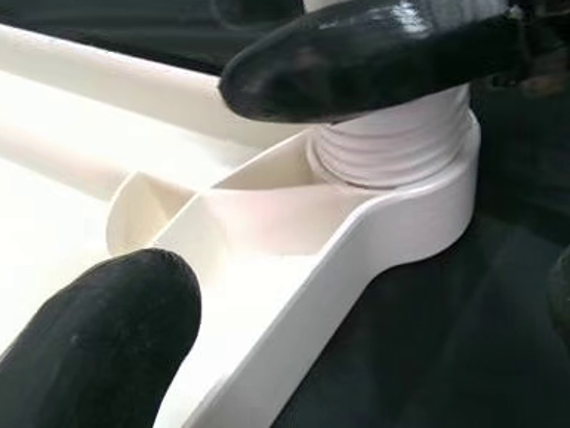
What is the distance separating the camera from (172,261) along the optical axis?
3.75 inches

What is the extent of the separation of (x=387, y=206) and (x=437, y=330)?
0.05 metres

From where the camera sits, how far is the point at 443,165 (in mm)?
196

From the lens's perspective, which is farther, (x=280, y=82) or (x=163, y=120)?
(x=163, y=120)

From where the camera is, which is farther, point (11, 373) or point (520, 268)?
point (520, 268)

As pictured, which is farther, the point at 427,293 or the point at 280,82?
the point at 427,293

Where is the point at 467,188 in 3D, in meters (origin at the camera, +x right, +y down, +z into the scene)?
(0.064, -0.009, 0.208)

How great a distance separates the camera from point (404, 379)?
199mm

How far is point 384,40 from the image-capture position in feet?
0.41

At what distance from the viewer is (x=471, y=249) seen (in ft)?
0.74

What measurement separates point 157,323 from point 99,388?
0.057 feet

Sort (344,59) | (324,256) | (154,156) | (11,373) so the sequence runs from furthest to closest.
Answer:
(154,156) > (324,256) > (344,59) > (11,373)

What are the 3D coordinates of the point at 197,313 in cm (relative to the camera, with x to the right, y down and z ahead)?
(-1.4, 1.6, 9.9)

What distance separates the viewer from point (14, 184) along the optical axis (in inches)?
11.38

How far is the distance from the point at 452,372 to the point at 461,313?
0.02 m

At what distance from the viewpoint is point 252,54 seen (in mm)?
140

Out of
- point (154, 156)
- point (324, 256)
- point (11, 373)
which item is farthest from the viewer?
point (154, 156)

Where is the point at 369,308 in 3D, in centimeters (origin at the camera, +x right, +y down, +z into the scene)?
(3.1, 3.5, 21.9)

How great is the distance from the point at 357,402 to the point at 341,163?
0.259 feet

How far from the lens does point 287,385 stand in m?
0.20

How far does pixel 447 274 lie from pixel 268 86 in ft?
0.39

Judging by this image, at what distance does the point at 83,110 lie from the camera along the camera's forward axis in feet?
0.97

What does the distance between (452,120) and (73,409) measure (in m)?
0.15
